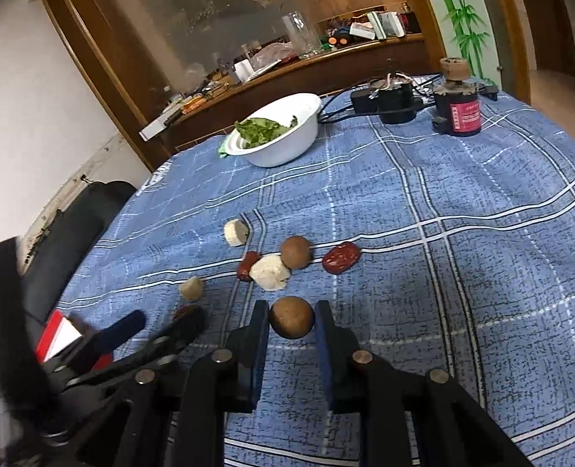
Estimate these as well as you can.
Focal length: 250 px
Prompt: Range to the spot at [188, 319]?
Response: 150 mm

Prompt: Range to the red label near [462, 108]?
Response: 200 mm

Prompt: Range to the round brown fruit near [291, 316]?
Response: 111 mm

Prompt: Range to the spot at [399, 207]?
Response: 193 mm

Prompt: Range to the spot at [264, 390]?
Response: 134 mm

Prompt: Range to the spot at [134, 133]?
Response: 1169 mm

